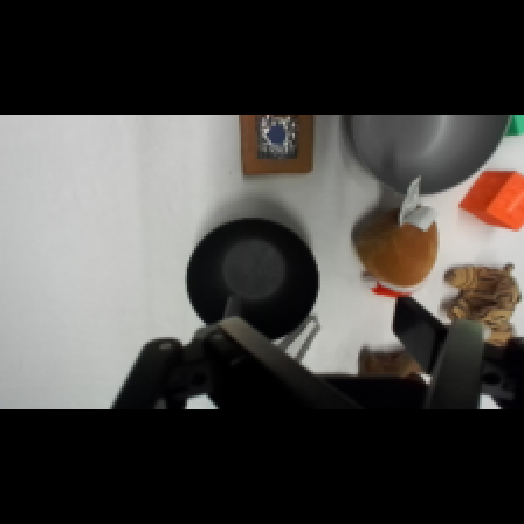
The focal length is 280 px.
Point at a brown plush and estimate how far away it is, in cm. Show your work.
Pixel: (396, 256)
Endpoints: (384, 281), (405, 224)
Apparent span = √((405 − 384)² + (281 − 224)²) = 61 px
True span ≈ 7.7 cm
Distance = focal length × true span / apparent span = 280 × 7.7 / 61 = 35.3 cm
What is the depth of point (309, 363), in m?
0.481
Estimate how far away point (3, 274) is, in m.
0.437
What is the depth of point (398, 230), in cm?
33.6
